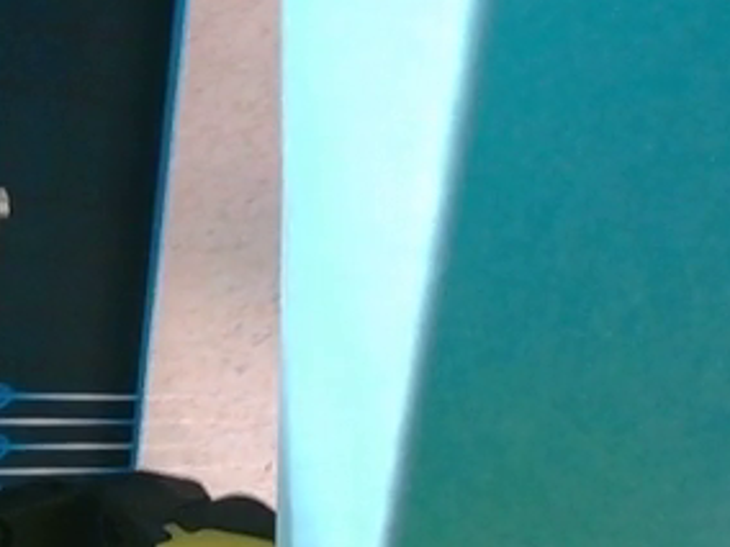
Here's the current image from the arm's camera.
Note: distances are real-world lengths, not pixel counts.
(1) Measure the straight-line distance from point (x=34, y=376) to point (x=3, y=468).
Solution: 6.5 centimeters
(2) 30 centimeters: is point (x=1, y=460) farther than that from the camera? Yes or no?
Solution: yes
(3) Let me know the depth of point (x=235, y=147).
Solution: 53.5 centimeters
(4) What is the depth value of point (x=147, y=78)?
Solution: 63.9 centimeters
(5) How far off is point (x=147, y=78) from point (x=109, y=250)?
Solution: 11.2 centimeters
